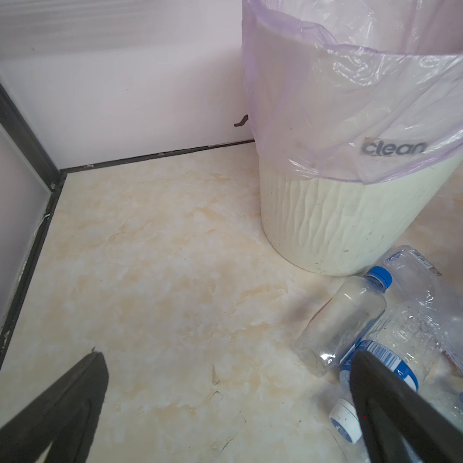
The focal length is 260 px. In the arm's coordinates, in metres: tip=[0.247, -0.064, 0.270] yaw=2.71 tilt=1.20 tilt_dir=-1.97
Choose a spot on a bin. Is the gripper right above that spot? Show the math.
Bin: pixel (343, 225)
Where the gripper would land: (245, 435)
Error right in the image ≈ 0.130 m
Error up in the image ≈ 0.170 m
Image right, in the arm's axes = (cos(yaw), sin(yaw)) = (cos(2.71), sin(2.71)) = (-0.908, 0.418)
Image up, in the arm's axes = (-sin(yaw), cos(yaw)) = (-0.418, -0.908)
Move = error right × image right + error up × image up = 0.130 × (-0.908, 0.418) + 0.170 × (-0.418, -0.908) = (-0.189, -0.100) m
Goal = tip + move = (0.247, -0.064) + (-0.189, -0.100) = (0.058, -0.164) m
Distance to move = √((-0.189)² + (-0.100)²) = 0.214 m
Lined up (within 0.02 m)? 0.214 ≥ 0.02, so no
